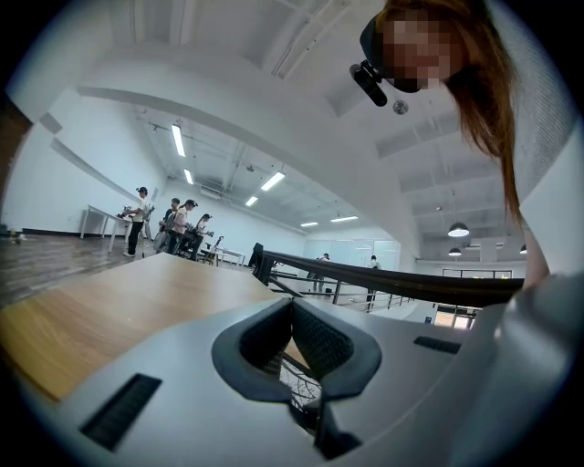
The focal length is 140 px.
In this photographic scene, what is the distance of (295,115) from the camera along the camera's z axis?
1.74m

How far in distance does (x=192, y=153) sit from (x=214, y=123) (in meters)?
3.97

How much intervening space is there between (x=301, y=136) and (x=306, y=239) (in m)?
5.29

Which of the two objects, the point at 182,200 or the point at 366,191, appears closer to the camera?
the point at 366,191

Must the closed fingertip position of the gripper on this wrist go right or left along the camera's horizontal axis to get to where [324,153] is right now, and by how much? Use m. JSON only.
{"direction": "right", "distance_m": 0.511}

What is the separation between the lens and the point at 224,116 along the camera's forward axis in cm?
124.2

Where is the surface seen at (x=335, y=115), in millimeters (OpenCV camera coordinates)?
(865, -2365, 2215)

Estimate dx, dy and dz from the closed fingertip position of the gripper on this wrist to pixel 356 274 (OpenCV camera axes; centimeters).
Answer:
(26.4, 12.4, 43.4)

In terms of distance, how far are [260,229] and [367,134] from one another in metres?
5.83

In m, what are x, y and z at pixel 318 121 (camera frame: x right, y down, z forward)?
(0.440, -1.905, 1.971)

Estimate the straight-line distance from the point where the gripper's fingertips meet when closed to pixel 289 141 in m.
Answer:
2.05

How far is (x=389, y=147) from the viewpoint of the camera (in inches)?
108.69

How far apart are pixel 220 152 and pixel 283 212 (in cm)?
371.8

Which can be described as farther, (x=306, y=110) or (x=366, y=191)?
(x=366, y=191)

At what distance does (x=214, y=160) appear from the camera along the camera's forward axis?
4261 millimetres

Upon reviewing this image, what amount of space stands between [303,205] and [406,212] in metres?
4.36

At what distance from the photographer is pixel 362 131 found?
2.65 metres

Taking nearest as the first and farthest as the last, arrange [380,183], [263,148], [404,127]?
[263,148], [404,127], [380,183]

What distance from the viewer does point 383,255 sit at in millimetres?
5081

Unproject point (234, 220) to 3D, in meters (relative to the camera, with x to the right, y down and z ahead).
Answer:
(-2.816, -0.607, 6.473)

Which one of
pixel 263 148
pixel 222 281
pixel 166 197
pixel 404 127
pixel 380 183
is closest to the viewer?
pixel 222 281

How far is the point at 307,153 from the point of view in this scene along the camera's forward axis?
6.044ft

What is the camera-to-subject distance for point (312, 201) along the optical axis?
6167mm

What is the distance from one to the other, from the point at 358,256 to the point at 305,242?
8.372 ft

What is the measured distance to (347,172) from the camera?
2327 mm

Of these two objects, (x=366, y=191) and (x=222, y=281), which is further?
(x=366, y=191)

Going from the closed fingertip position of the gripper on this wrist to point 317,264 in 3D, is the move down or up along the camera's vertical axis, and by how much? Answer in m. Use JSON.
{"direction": "down", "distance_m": 0.126}
